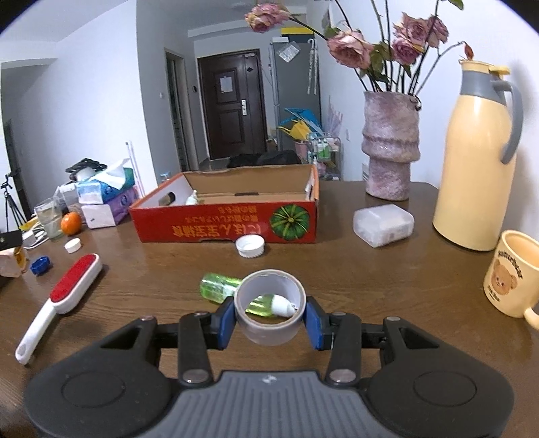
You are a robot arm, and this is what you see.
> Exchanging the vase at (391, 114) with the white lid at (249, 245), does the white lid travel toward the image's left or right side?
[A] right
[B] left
[A]
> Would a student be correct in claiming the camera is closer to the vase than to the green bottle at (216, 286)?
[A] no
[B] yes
[A]
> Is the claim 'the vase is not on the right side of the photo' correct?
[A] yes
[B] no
[B]
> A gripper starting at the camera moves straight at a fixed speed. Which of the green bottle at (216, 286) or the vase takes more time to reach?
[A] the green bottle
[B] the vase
[B]
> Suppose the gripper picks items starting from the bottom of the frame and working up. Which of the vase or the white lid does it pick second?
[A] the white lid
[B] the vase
[B]
